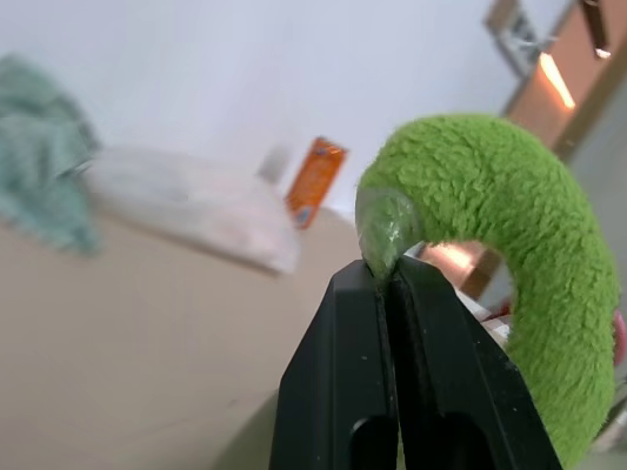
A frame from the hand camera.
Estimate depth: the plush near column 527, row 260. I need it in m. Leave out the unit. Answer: 0.093
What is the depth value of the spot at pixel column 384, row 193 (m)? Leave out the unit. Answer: 0.094
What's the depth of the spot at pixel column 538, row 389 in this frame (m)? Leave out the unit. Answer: 0.091
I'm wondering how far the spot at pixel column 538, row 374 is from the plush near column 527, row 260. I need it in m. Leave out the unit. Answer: 0.023
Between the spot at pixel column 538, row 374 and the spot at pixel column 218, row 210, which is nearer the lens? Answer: spot at pixel column 538, row 374
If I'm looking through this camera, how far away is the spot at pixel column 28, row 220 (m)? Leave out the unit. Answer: 0.389
